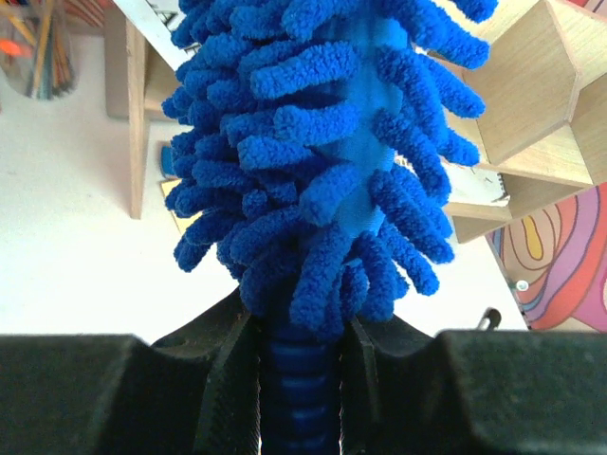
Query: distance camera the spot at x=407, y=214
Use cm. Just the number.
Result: 8.7
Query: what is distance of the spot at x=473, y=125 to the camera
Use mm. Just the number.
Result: 440
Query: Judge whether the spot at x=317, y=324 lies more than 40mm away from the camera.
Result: Yes
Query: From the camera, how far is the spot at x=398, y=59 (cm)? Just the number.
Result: 8.4
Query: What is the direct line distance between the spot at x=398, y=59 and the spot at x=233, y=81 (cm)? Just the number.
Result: 4.0
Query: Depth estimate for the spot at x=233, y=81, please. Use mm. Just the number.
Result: 92
